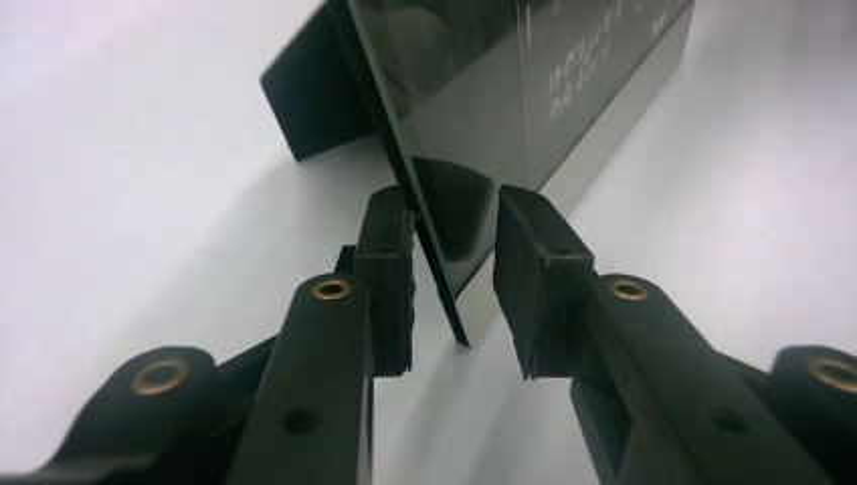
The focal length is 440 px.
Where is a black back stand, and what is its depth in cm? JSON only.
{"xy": [314, 91], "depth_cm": 15.7}
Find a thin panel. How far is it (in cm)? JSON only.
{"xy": [486, 91], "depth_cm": 9.0}
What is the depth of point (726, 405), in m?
0.05
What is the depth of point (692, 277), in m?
0.14
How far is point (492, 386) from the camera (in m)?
0.13
